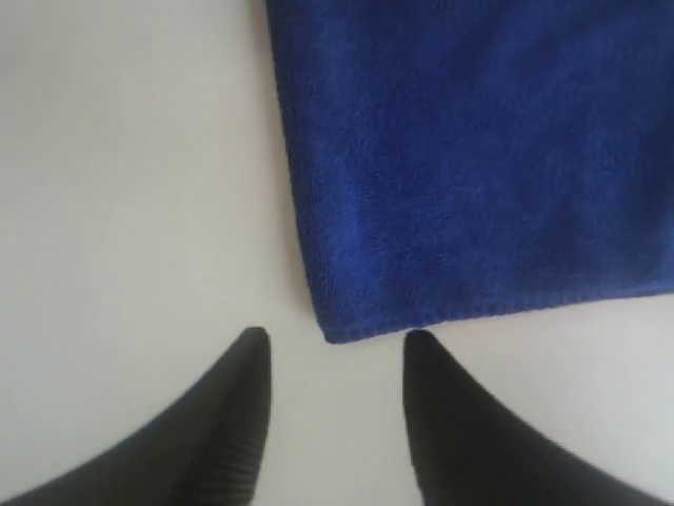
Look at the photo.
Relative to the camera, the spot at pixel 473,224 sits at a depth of 19.8 cm.
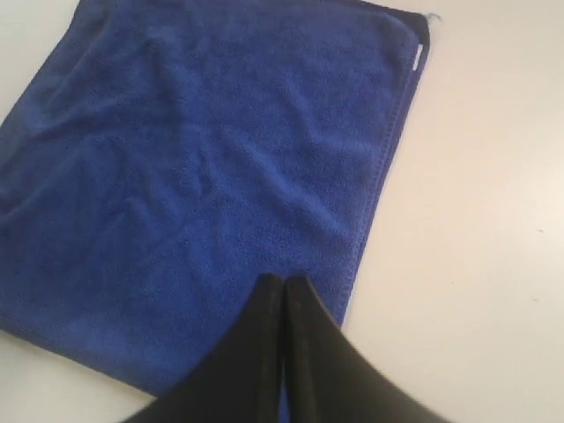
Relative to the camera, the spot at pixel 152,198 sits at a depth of 32.4 cm.
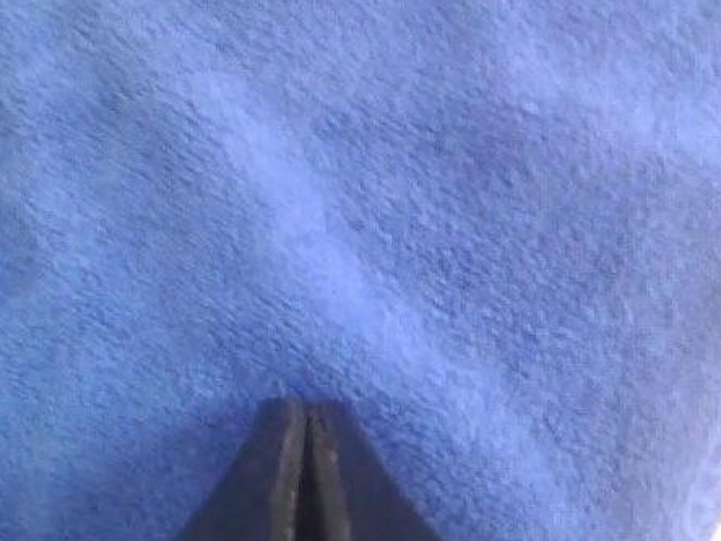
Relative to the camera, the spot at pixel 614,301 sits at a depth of 12.6 cm.
